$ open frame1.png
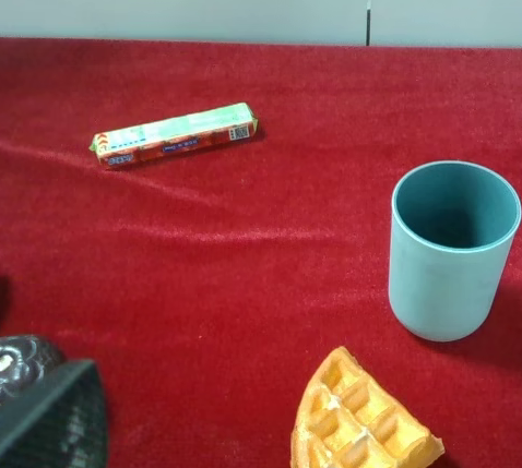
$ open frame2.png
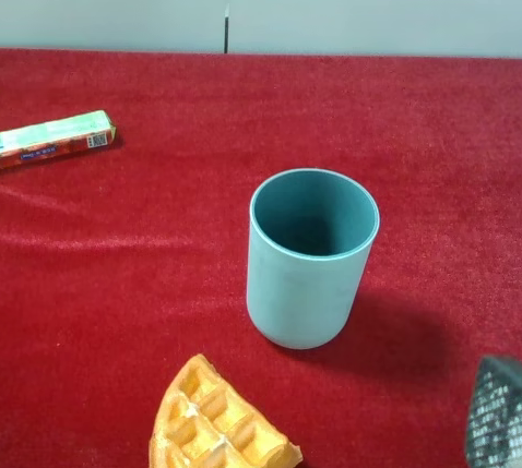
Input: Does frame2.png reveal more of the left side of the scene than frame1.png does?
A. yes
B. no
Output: B
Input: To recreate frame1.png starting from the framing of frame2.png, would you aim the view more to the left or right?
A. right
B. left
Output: B
